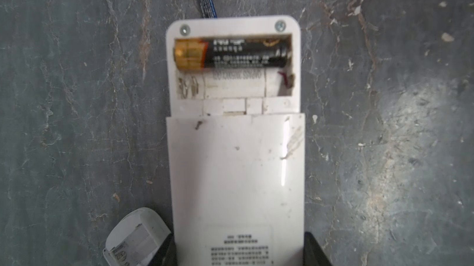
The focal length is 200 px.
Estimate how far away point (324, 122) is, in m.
0.139
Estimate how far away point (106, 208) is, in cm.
18.9
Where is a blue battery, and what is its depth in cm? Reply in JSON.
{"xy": [206, 2], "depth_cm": 14.9}
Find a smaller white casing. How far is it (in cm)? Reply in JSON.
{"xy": [235, 123], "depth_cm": 7.6}
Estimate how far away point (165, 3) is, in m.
0.163
